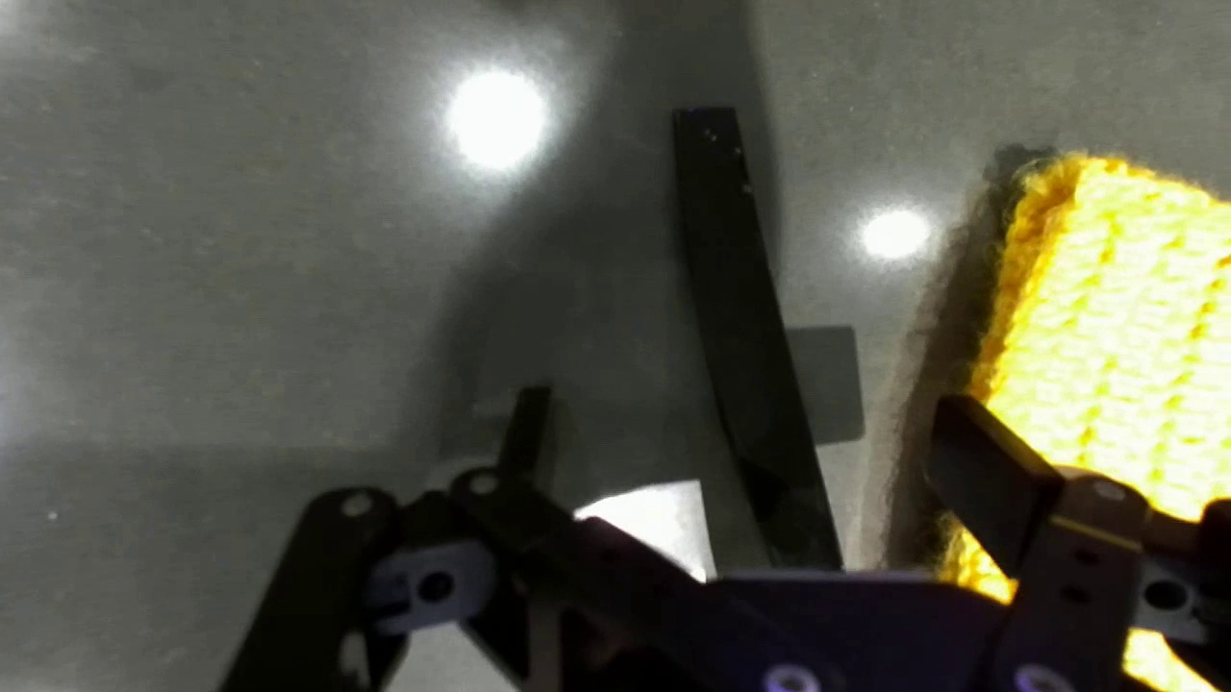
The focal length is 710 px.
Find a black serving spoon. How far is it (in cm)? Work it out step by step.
Location: (745, 331)
Edge pixels: (703, 352), (785, 332)
Apparent span = sqrt((785 - 703)**2 + (352 - 332)**2) = 84 px
Physical span ~ 2.0 cm
Distance from the camera = focal length * physical span / apparent span = 710 * 2.0 / 84 = 16.9 cm
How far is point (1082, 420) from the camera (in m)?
0.18
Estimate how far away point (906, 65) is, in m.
0.18
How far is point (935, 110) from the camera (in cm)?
18.7
